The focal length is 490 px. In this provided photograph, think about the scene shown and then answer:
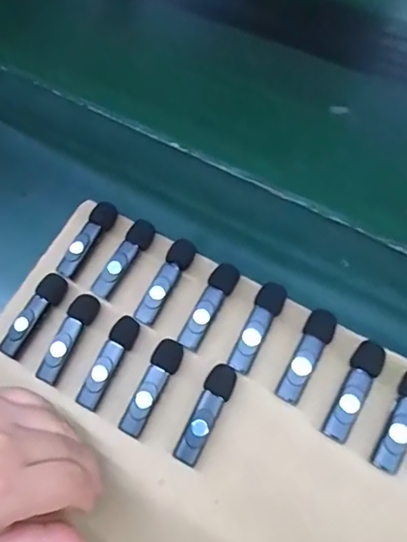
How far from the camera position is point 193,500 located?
1.012 ft

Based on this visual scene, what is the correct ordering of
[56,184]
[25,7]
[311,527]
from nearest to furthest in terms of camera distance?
1. [311,527]
2. [56,184]
3. [25,7]

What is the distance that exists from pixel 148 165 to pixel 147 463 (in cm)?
23.3

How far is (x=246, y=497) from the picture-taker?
1.008ft

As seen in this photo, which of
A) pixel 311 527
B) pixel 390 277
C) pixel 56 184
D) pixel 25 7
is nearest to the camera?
pixel 311 527

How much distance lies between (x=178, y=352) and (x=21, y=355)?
11.1cm

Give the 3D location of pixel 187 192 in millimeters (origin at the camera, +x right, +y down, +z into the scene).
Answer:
(-14, -64, 395)

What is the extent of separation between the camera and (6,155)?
417mm

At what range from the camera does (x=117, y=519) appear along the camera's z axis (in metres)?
0.304

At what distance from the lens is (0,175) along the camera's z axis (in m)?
0.411

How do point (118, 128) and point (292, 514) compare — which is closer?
point (292, 514)

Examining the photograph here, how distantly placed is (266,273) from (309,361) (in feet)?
0.227

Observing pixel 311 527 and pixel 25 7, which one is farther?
pixel 25 7

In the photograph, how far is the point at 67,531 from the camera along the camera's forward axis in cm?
26.7

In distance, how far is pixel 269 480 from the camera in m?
0.310

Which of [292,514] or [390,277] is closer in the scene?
[292,514]

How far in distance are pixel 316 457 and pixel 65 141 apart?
31.7 centimetres

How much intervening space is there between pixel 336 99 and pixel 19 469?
15.06 inches

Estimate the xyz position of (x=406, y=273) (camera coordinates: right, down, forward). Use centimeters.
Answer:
(14.7, 0.1, 37.1)

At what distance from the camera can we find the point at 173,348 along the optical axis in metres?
0.333

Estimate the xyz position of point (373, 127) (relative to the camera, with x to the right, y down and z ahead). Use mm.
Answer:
(145, -124, 425)

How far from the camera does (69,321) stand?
1.110 feet

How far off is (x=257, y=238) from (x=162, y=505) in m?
0.190
